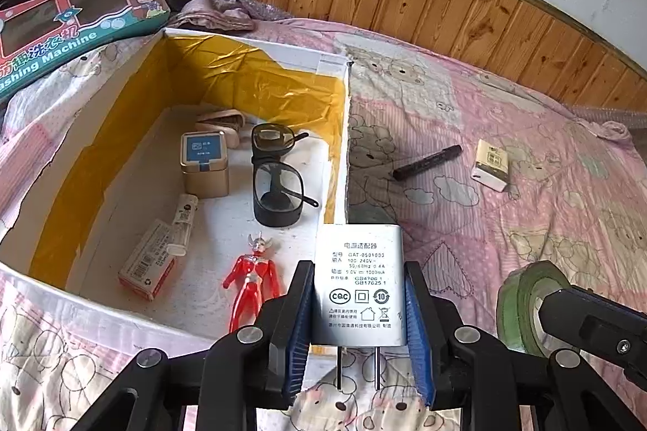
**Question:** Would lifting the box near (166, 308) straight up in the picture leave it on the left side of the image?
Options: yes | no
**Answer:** yes

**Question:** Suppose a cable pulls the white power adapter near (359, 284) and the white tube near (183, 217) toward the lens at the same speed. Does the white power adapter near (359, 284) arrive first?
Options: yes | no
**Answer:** yes

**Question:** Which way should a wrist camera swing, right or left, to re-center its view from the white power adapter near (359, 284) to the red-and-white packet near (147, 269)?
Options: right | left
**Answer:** left

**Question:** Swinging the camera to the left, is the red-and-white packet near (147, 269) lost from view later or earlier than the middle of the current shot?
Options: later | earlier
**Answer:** later

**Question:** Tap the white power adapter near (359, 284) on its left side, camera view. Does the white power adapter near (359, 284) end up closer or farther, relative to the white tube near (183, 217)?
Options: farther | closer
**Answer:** farther

